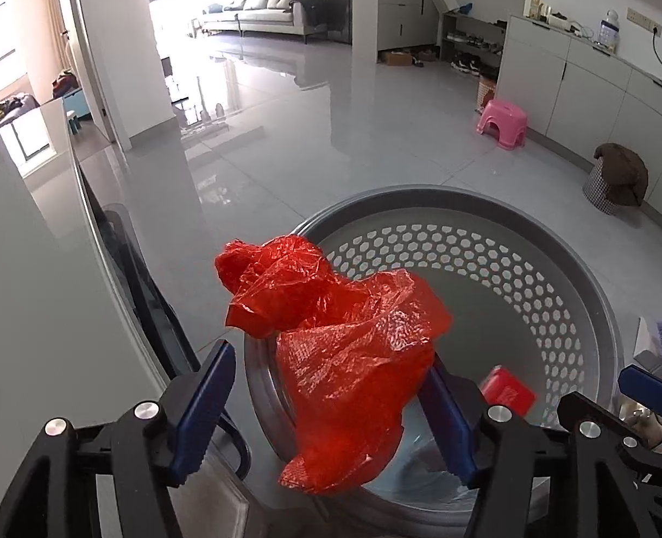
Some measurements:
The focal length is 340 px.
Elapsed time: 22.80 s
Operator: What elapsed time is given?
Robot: 22.80 s
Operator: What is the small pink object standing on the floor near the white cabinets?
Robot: A plastic stool
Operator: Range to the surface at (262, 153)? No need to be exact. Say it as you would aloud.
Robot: one hundred sixty-eight centimetres
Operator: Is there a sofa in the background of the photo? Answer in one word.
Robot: Yes
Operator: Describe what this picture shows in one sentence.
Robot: A crumpled red plastic bag is held by dark gripper fingers over a round gray basket with holes in its side, in a bright home with a shiny tiled floor.
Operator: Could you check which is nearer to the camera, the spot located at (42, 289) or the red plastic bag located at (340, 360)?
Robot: the red plastic bag
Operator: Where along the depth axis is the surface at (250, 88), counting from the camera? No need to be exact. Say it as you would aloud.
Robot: two hundred forty-one centimetres
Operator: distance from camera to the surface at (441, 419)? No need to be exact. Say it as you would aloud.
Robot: eight centimetres
